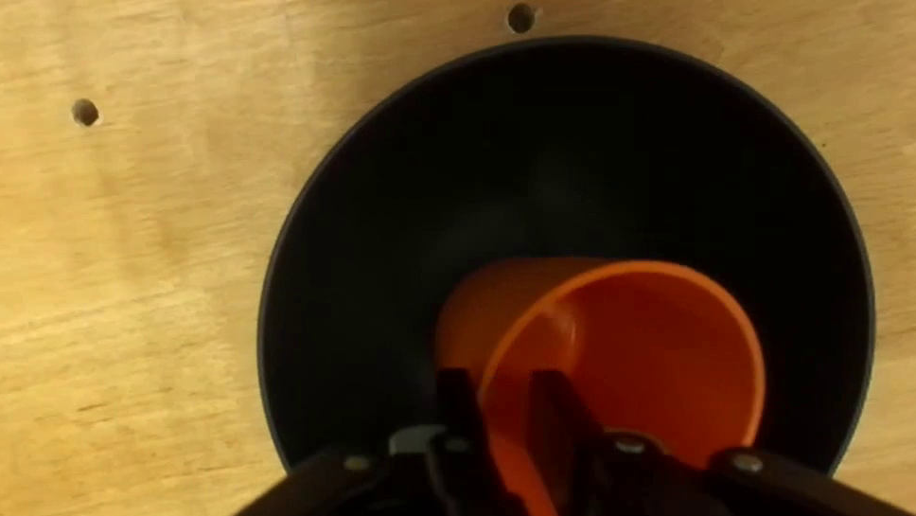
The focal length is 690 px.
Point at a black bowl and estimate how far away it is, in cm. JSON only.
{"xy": [572, 145], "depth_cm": 23.0}
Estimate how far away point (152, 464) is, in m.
0.28
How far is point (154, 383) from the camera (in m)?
0.27
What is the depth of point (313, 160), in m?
0.25
